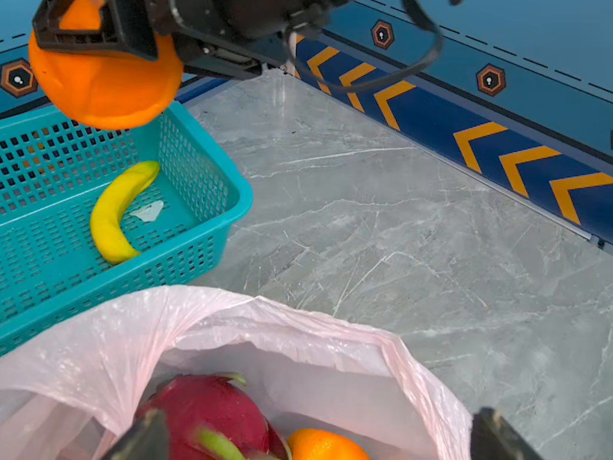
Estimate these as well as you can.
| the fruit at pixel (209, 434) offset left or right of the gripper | left by 3 inches |
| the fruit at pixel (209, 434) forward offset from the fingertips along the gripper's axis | 4 inches |
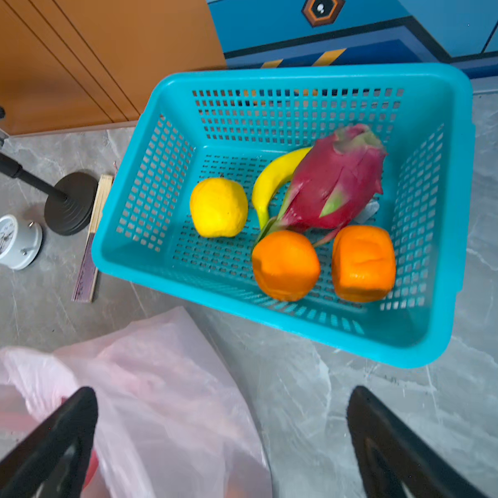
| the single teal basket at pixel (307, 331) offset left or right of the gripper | right by 3 inches |
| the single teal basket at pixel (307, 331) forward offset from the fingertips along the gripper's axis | 4 inches |
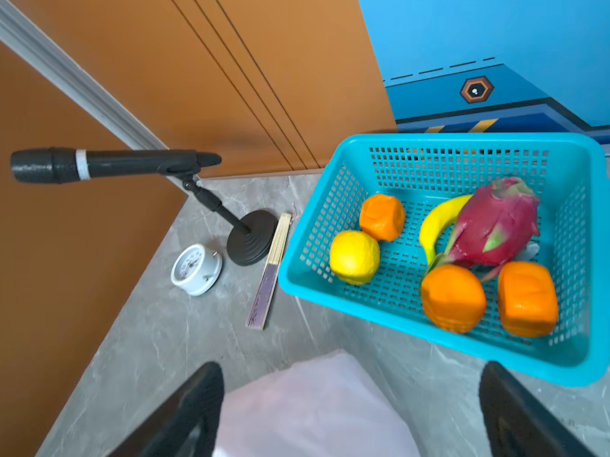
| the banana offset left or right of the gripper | right by 5 inches |
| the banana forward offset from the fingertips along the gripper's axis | 13 inches |
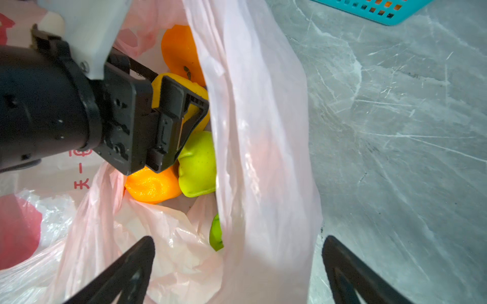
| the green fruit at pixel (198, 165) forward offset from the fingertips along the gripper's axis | 3 inches |
